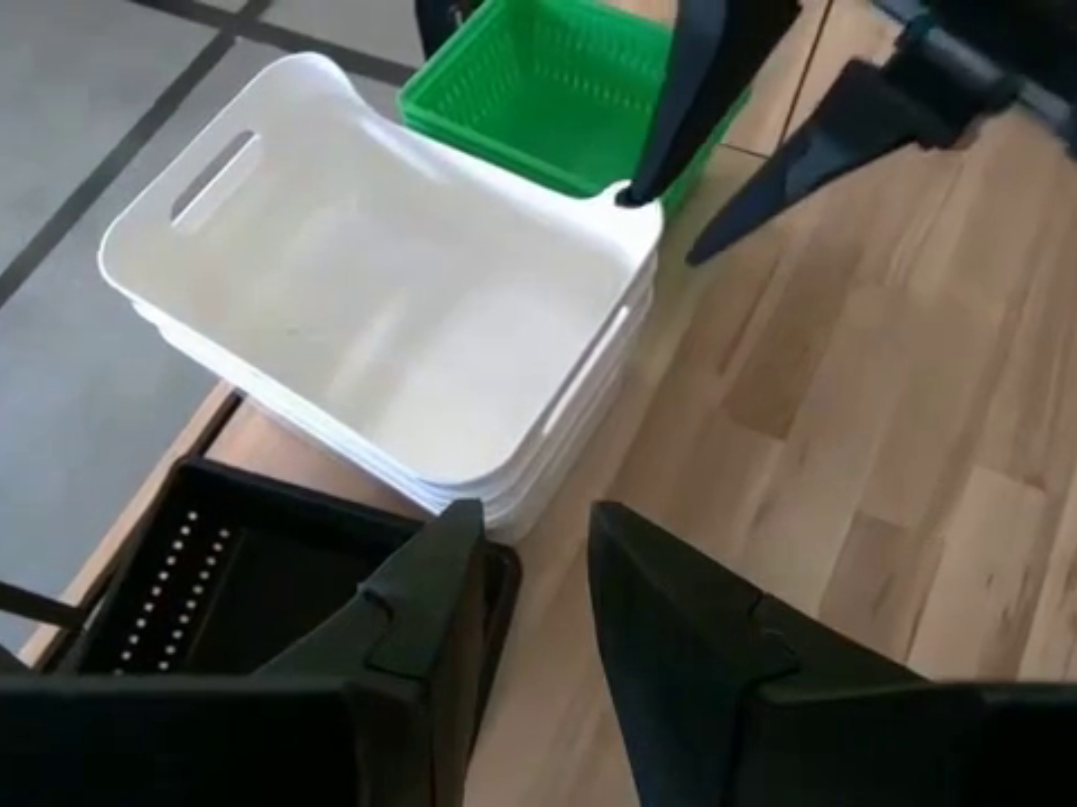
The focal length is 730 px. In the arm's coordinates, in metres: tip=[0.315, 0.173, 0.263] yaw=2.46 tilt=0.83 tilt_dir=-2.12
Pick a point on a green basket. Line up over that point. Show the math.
Green basket: pixel (535, 90)
Going straight down, the gripper lands at: (589, 707)
Error right in the picture: about -0.008 m
Error up in the picture: about 0.380 m
Picture right, in the arm's axes = (cos(yaw), sin(yaw)) = (cos(2.46), sin(2.46)) = (-0.777, 0.630)
Picture up, in the arm's axes = (-sin(yaw), cos(yaw)) = (-0.630, -0.777)
Move = error right * picture right + error up * picture up = -0.008 * (-0.777, 0.630) + 0.380 * (-0.630, -0.777) = (-0.233, -0.300) m
Goal = tip + move = (0.315, 0.173) + (-0.233, -0.300) = (0.082, -0.127) m
Distance to move = sqrt((-0.233)^2 + (-0.300)^2) = 0.380 m
Lined up to begin with (within 0.02 m)? 0.380 >= 0.02, so no
